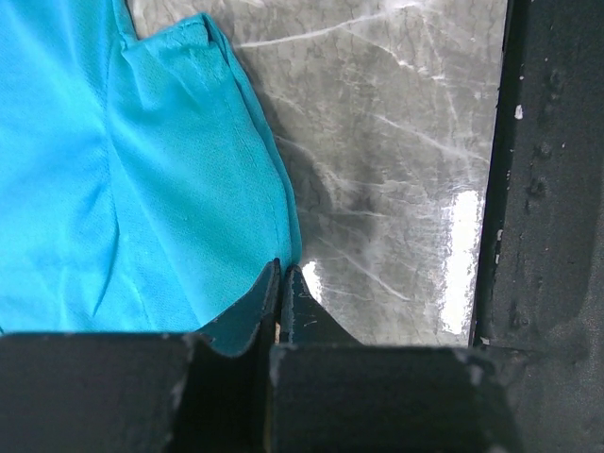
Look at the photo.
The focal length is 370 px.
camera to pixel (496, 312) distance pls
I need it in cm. It's about 17.2 cm away.
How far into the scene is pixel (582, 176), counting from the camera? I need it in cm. Maybe 15.2 cm.
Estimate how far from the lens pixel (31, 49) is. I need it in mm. Somewhere near 190 mm.
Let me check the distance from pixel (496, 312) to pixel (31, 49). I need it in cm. Roughly 26.7 cm in a straight line.
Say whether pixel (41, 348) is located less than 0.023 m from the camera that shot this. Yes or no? No
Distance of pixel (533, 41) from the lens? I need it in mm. Depth: 146 mm.
